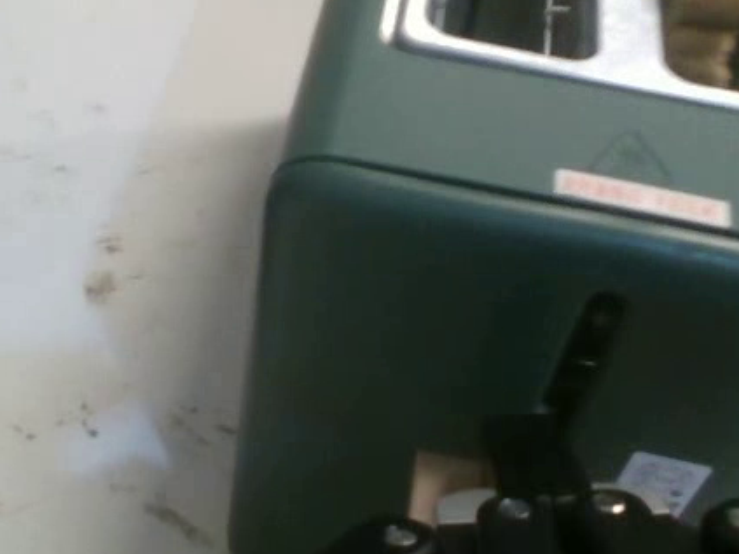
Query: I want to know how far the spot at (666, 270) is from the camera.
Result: About 19.0cm
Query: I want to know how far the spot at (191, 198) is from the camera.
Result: About 41.8cm
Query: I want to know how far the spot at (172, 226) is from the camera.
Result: About 40.6cm
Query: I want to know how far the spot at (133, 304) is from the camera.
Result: About 37.8cm
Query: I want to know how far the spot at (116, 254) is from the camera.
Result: About 39.2cm
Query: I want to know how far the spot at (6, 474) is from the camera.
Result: About 32.6cm
